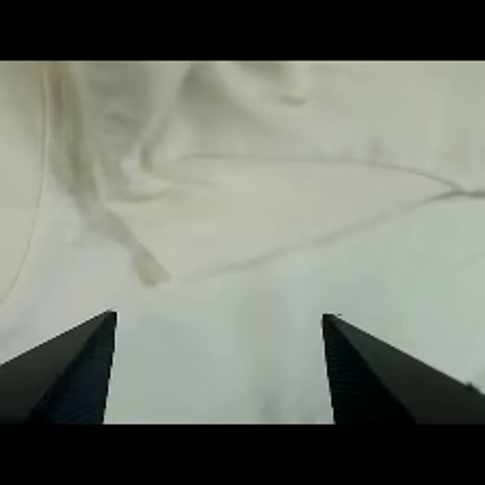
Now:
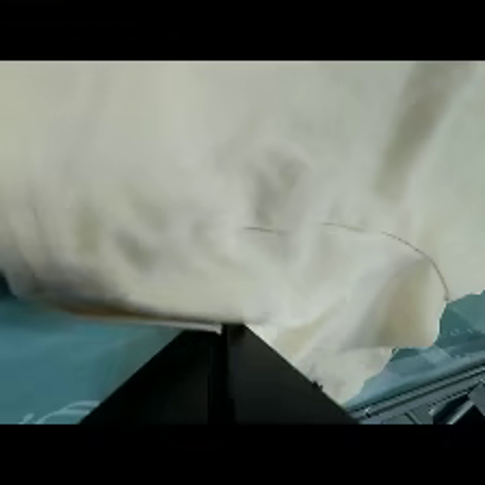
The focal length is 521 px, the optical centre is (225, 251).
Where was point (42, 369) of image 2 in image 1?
out of view
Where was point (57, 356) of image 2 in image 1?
out of view
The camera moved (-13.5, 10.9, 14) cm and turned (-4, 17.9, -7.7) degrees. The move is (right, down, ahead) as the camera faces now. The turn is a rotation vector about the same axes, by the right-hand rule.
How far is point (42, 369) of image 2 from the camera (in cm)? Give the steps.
Match in image 1: out of view, so can't triangulate
Depth ≈ 16.4 cm
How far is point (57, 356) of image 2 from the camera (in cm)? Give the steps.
Match in image 1: out of view, so can't triangulate
Depth ≈ 16.4 cm
